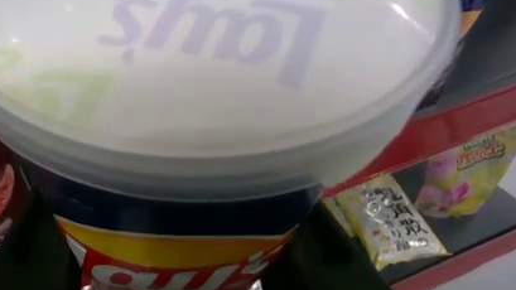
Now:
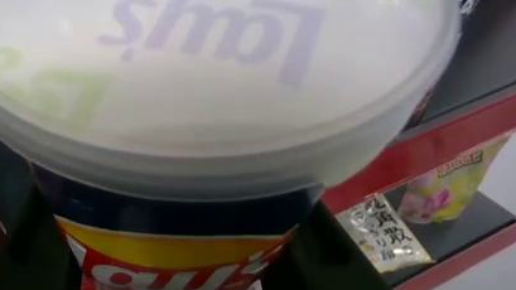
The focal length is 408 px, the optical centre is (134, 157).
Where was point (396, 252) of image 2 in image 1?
[411, 244]
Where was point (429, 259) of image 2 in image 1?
[445, 252]
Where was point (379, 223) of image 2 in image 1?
[394, 215]
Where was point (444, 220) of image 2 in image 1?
[463, 214]
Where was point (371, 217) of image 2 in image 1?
[387, 208]
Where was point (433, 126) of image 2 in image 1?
[449, 106]
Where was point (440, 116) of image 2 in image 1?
[458, 97]
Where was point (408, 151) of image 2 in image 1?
[421, 132]
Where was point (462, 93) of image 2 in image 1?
[482, 77]
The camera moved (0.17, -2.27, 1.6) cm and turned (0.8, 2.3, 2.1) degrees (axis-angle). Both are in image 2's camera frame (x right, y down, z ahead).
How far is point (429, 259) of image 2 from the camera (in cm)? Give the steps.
In image 1: (445, 252)
Lens distortion: small
With the camera's turn undone = (445, 252) rotated by (-0.8, -2.3, -2.1) degrees = (424, 244)
Disparity in y = 244 - 259 = -15 px
Pixels from centre = 244 - 157 = 87 px
Depth = (focal length * move down - pixels from centre * move ahead) / disparity = (408 * (-2.27) - 87 * 1.6) / (-15) = (-926.16 - 139.2) / (-15) = -1065.36 / (-15) = 71.0 cm
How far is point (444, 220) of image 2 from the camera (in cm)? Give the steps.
In image 1: (463, 214)
Lens distortion: small
With the camera's turn undone = (463, 214) rotated by (-0.8, -2.3, -2.1) degrees = (439, 207)
Disparity in y = 207 - 220 = -13 px
Pixels from centre = 207 - 157 = 50 px
Depth = (focal length * move down - pixels from centre * move ahead) / disparity = (408 * (-2.27) - 50 * 1.6) / (-13) = (-926.16 - 80) / (-13) = -1006.16 / (-13) = 77.4 cm
